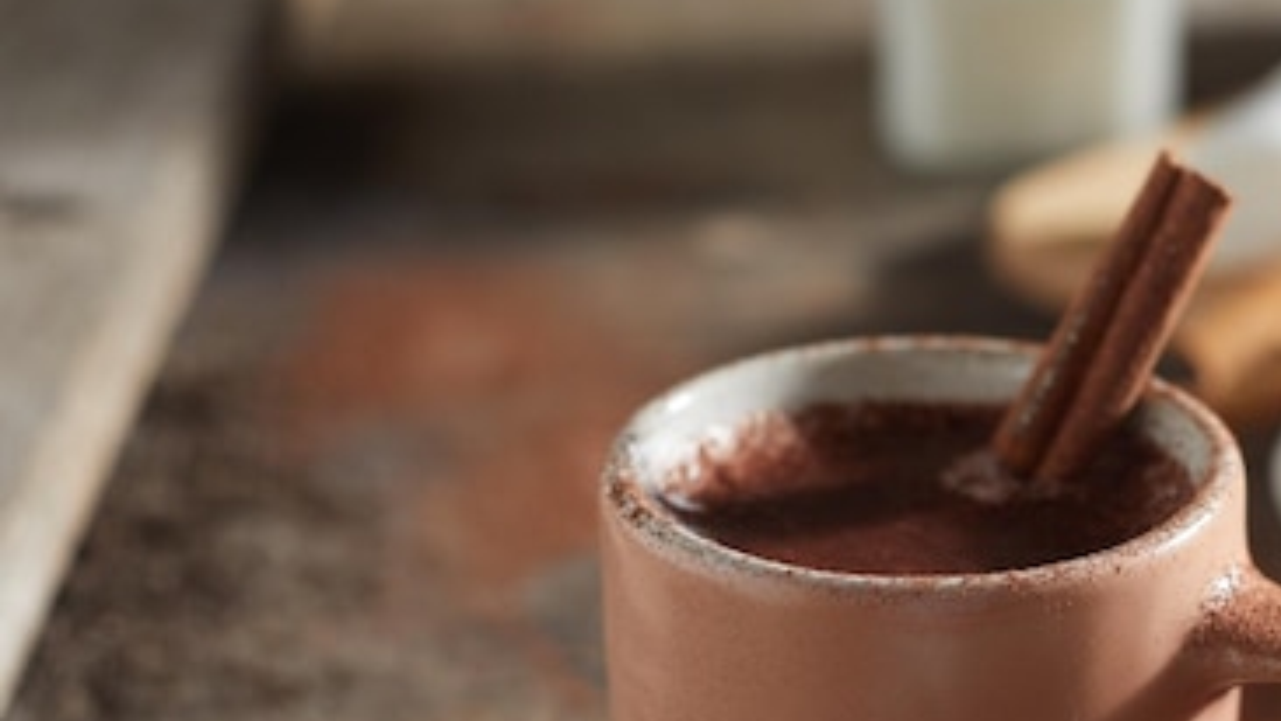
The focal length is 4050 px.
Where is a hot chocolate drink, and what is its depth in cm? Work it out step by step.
Pixel: (915, 495)
Endpoints: (663, 488), (1188, 495)
Size in pixels = √((1188 - 663)² + (495 - 488)²) = 525 px
Real size ≈ 6.8 cm
Depth = focal length · real size / size in pixels = 4050 · 6.8 / 525 = 52.5 cm
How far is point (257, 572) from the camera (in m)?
0.656
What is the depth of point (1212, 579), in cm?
49.5
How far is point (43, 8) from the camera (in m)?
0.845
